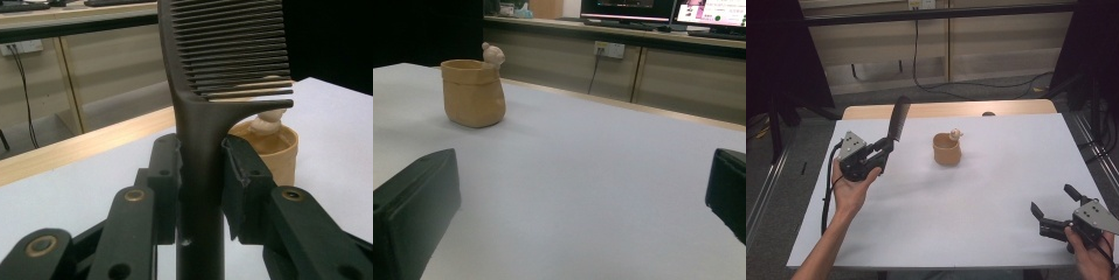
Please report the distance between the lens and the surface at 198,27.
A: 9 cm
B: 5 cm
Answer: A
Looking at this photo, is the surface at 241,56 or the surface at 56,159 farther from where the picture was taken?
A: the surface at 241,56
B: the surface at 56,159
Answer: B
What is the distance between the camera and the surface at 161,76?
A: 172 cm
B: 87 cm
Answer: A
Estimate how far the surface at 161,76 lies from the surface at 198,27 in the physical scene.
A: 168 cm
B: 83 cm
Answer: A
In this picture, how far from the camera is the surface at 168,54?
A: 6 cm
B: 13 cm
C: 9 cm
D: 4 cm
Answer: C
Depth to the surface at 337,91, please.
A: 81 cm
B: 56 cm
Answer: B
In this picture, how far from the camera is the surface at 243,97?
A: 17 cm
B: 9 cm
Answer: B
